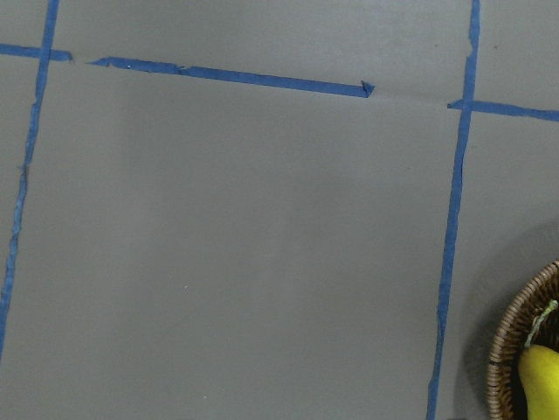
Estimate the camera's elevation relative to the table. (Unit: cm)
roughly 37.0 centimetres
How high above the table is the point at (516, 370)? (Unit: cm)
roughly 2.1 centimetres
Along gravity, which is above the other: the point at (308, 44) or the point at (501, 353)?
the point at (501, 353)
